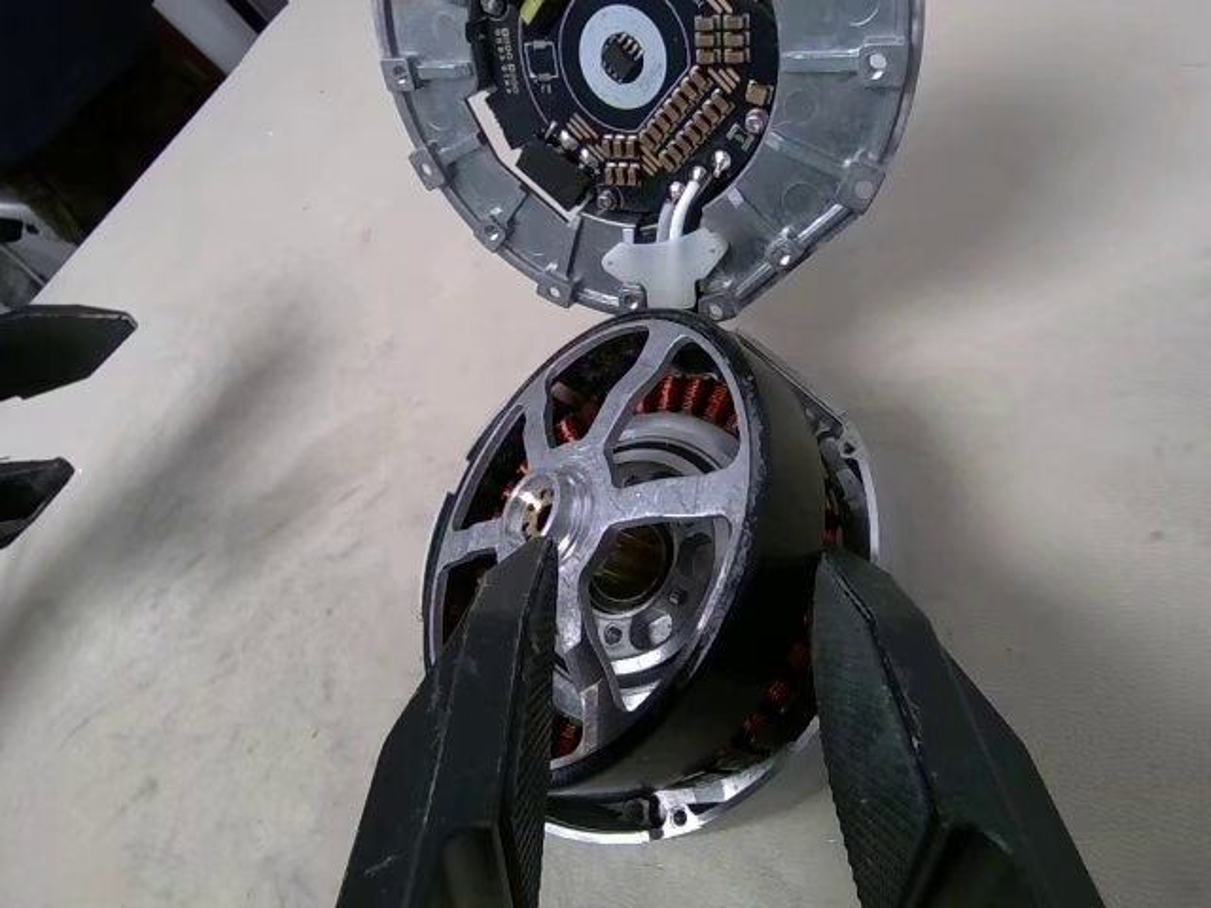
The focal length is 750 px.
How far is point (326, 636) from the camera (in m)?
0.213
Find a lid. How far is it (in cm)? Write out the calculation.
Position in the image: (649, 152)
Edge pixels: (411, 159), (890, 159)
Size in the image = 890 - 411 = 479 px
Physical size ≈ 8.8 cm
Distance = focal length * physical size / size in the image = 750 * 8.8 / 479 = 13.8 cm
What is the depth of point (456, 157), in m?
0.144
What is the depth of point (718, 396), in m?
0.106
